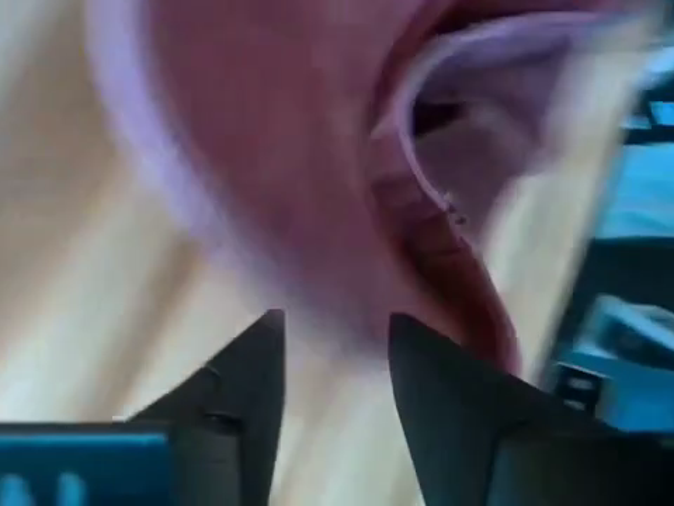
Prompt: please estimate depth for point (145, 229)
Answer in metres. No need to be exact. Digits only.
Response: 0.16

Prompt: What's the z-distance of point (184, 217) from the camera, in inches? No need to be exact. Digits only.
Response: 7

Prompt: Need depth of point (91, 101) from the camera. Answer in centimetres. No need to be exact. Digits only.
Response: 14

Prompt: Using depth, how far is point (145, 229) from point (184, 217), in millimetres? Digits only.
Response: 16

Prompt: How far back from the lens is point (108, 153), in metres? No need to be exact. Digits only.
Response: 0.15

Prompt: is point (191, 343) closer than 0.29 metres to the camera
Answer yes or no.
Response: yes

